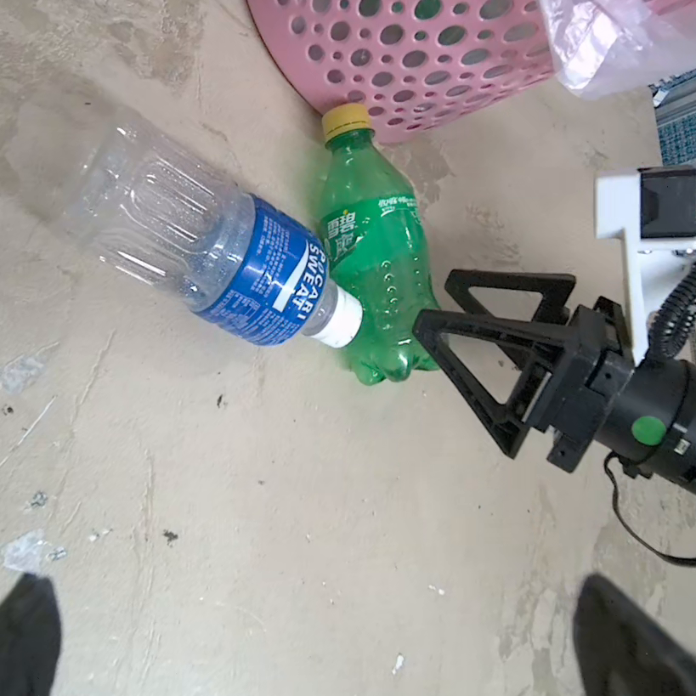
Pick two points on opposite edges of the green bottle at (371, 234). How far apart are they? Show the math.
Actual size ≈ 16.3 cm
Edges: (345, 105), (402, 380)
Apparent size = √((402 − 345)² + (380 − 105)²) = 281 px
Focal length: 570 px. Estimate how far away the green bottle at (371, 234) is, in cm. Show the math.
Distance = focal length × actual size ÷ apparent size = 570 × 16.3 ÷ 281 = 33.1 cm
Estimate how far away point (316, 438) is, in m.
0.33
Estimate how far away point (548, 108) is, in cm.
60.2
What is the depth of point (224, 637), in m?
0.28
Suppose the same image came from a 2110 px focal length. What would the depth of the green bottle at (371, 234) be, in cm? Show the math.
Distance = focal length × actual size ÷ apparent size = 2110 × 16.3 ÷ 281 = 122.4 cm
